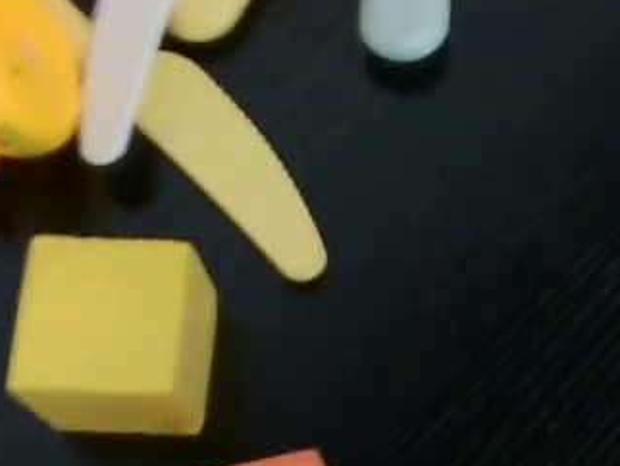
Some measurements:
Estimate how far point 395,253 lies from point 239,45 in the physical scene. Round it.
3 inches.
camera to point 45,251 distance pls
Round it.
10 inches.
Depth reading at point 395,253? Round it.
11 inches.
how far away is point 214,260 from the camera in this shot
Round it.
11 inches.
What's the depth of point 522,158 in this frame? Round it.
11 inches.
